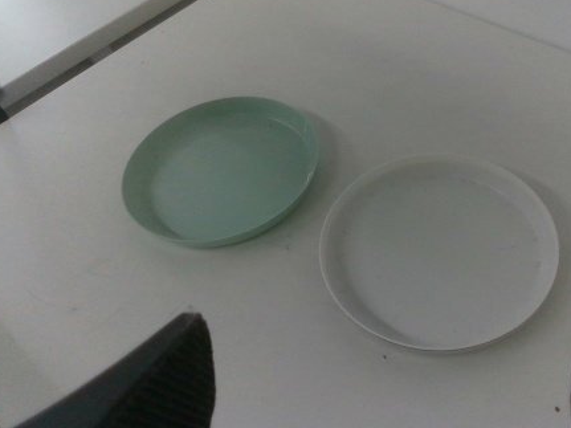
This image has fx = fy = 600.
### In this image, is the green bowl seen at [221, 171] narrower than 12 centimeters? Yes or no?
No.

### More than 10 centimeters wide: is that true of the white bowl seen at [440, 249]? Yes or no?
Yes.

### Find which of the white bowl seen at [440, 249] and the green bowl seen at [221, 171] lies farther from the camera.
green bowl

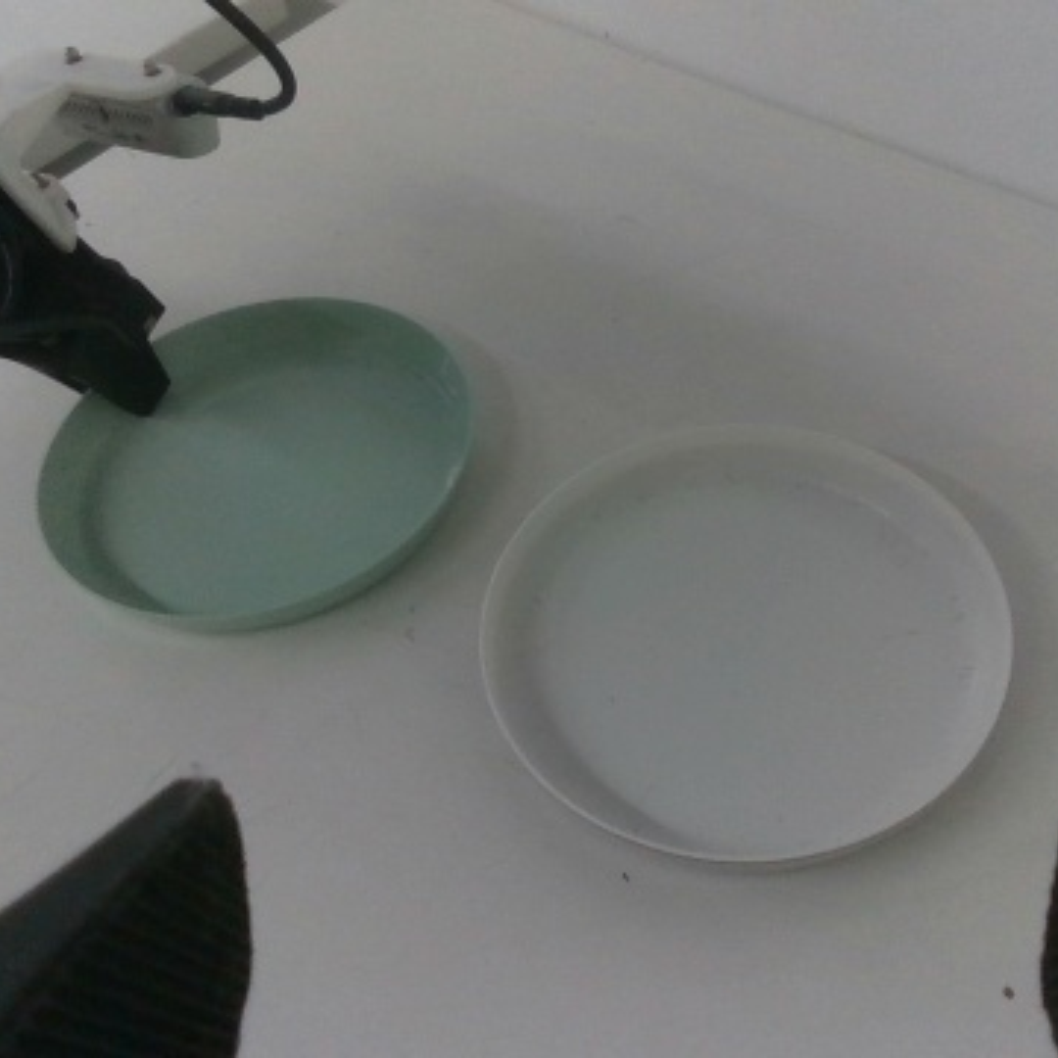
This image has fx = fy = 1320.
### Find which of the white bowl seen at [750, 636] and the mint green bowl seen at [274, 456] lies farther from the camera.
mint green bowl

